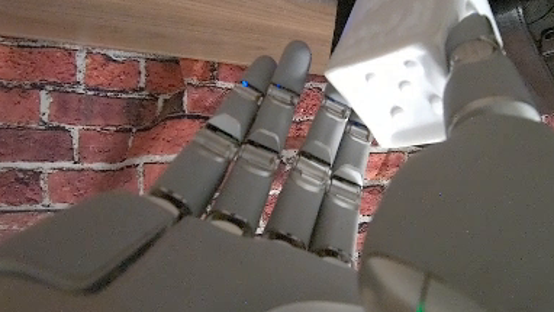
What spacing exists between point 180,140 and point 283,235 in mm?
529

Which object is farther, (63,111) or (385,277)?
(63,111)

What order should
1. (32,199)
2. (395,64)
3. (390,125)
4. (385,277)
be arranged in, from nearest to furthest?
(385,277) → (395,64) → (390,125) → (32,199)

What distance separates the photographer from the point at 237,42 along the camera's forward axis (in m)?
0.57

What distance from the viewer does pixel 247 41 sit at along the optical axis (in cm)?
56.5

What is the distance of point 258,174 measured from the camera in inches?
4.64

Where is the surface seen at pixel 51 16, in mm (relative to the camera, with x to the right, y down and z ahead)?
(-335, -194, 548)

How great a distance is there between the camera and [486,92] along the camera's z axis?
68 mm

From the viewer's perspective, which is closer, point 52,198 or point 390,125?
point 390,125

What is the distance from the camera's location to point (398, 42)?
0.343ft

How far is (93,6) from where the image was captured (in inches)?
19.91

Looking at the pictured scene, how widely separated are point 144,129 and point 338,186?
1.969 ft

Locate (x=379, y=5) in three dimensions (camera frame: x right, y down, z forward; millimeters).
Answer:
(42, -56, 126)

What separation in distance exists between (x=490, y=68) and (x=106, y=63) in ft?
2.33

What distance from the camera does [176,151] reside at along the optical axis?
2.005 feet

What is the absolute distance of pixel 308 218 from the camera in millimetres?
119

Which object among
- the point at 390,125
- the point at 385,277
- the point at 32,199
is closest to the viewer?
the point at 385,277

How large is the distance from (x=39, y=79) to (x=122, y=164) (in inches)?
7.48

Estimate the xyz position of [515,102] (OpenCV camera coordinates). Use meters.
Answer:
(0.052, -0.011, 0.064)

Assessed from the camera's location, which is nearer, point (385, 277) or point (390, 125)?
point (385, 277)

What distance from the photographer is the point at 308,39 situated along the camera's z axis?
0.54m

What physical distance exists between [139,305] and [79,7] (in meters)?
0.57

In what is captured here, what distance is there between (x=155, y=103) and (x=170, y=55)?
9.2 cm
